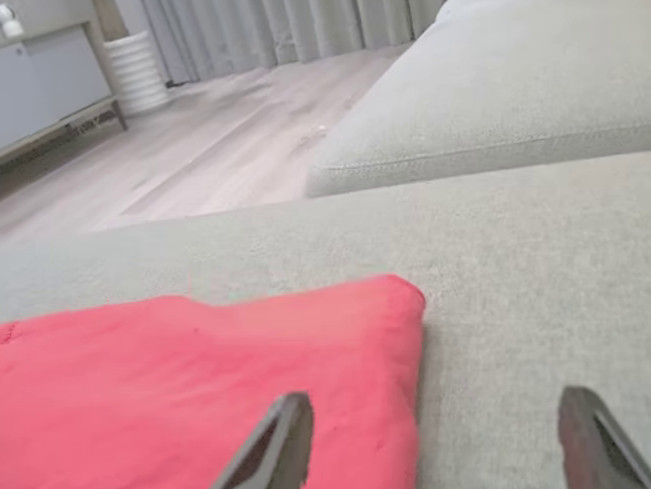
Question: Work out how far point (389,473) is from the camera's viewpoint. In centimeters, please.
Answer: Depth: 17.2 cm.

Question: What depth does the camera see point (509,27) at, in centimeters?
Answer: Close to 99.5 cm.

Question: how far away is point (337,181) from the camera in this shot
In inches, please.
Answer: About 27.7 in from the camera.

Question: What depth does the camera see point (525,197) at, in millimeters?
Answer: 365 mm, roughly.

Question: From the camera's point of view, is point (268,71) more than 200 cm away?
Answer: yes

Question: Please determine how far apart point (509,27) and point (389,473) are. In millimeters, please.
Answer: ~956 mm

